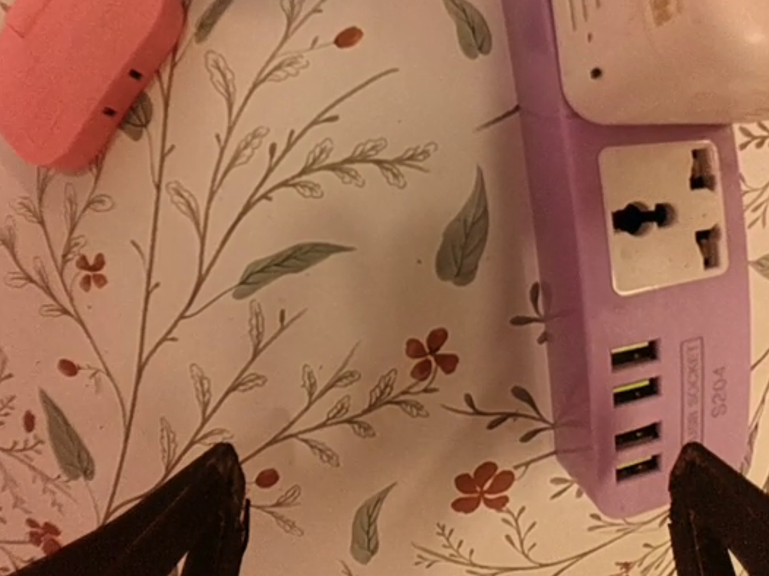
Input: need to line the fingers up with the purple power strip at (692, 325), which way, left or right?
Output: right
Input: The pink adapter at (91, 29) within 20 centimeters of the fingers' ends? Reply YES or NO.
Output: YES
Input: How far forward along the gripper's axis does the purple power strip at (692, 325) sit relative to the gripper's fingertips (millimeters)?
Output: approximately 29 millimeters
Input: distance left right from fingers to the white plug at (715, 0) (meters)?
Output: 0.030 meters to the right
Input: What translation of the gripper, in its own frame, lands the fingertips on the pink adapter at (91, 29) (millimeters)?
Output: 100 millimeters to the left, 91 millimeters up, 54 millimeters forward
